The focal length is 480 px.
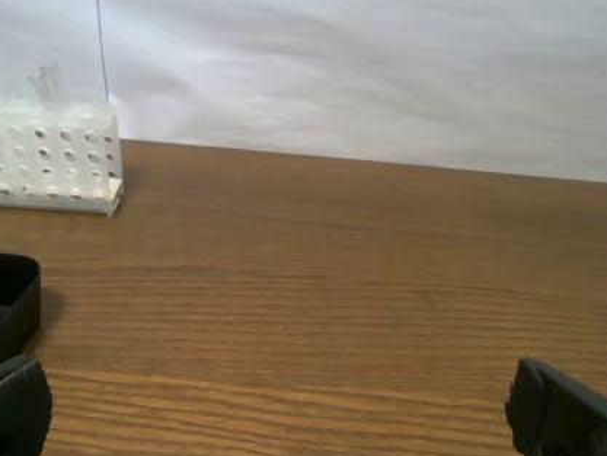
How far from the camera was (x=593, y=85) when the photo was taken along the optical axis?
0.60m

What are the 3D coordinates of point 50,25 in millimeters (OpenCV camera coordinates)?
(-295, -236, 542)

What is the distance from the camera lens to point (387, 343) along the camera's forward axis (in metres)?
0.35

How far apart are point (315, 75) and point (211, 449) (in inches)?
17.64

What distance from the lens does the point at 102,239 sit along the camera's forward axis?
42.1 cm

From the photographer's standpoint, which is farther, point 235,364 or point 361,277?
point 361,277

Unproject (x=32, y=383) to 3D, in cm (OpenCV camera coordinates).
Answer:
(-5.4, 3.1, 9.0)

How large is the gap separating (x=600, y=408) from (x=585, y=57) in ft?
2.03

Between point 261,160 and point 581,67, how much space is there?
0.40 metres

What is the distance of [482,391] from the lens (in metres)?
0.33

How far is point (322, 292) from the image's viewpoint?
0.40 m

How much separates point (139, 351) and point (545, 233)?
17.17 inches

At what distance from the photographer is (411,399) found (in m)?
0.31

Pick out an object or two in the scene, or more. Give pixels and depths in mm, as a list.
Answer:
- rack (10,152): 416 mm

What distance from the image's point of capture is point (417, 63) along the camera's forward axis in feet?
1.89

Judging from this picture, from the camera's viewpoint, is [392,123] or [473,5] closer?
[473,5]

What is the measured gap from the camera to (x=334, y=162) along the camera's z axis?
624mm

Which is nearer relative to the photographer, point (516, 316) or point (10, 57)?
point (516, 316)
